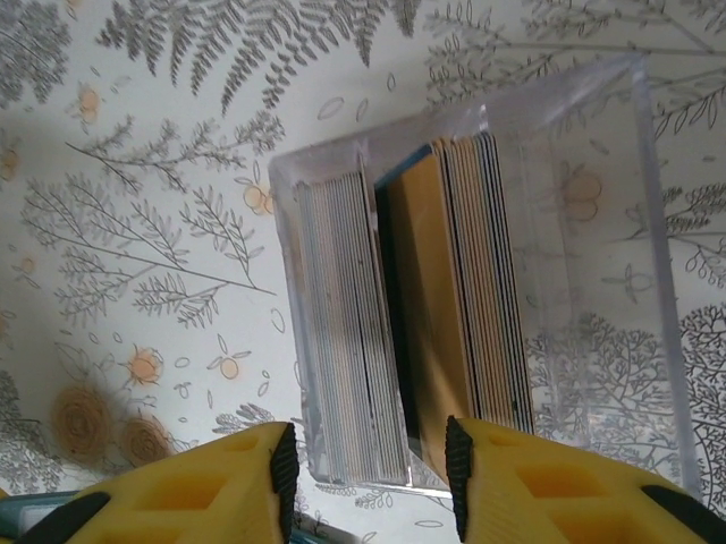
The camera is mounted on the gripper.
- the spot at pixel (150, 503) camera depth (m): 0.062
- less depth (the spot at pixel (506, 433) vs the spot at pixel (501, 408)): spot at pixel (506, 433)
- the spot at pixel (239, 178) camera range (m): 0.194
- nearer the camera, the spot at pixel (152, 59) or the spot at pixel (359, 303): spot at pixel (359, 303)
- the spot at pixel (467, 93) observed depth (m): 0.164
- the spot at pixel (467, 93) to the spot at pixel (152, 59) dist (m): 0.147
